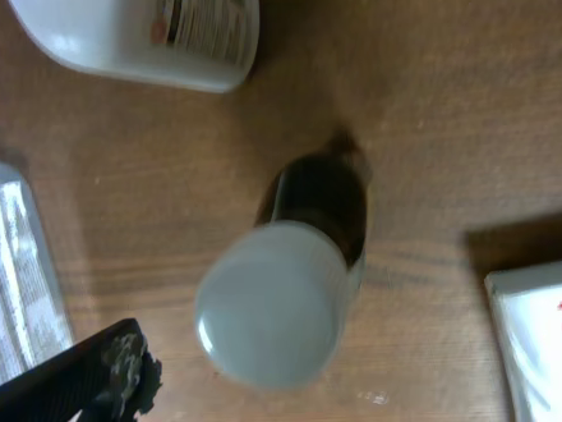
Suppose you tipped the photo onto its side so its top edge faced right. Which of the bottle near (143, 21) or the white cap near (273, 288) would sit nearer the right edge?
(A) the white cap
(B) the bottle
B
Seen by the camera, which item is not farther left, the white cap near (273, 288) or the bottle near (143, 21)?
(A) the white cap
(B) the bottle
A
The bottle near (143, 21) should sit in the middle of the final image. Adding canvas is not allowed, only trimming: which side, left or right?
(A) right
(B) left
A
